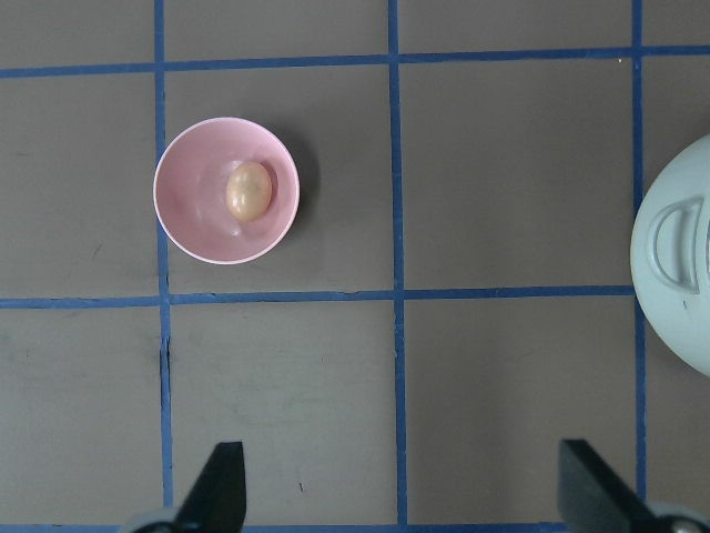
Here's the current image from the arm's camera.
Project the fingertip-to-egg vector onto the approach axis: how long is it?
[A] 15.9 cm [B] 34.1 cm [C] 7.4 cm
[B] 34.1 cm
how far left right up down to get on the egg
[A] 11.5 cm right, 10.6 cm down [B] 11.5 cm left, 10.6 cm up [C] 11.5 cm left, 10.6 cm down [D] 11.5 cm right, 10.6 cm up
[B] 11.5 cm left, 10.6 cm up
